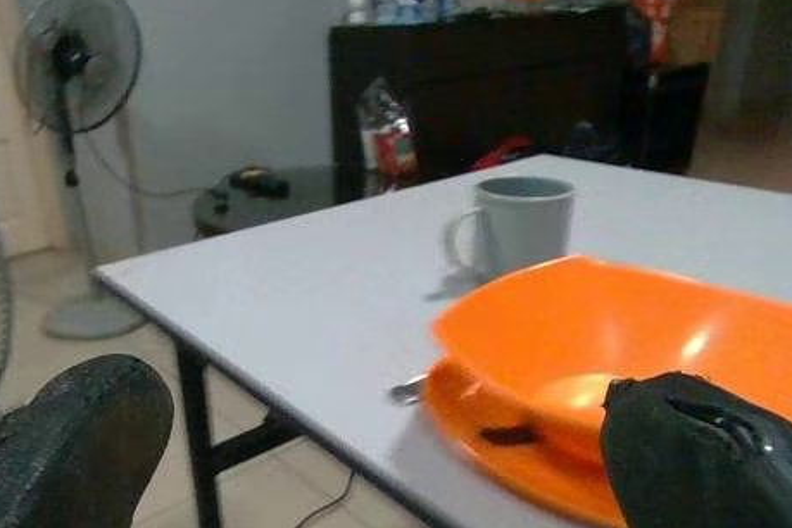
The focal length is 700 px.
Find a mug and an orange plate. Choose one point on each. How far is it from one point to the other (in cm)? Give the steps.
Mug: pixel (520, 213), depth ≈ 53.5 cm
Orange plate: pixel (554, 480), depth ≈ 33.4 cm
Gap across the image ≈ 16.8 cm
Depth gap = 53.5 - 33.4 = 20.1 cm
Total distance = sqrt(gap across the image^2 + depth gap^2) = sqrt(16.8^2 + 20.1^2) = 26.2 cm
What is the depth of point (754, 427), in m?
0.074
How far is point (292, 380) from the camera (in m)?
0.466
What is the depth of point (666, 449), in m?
0.082
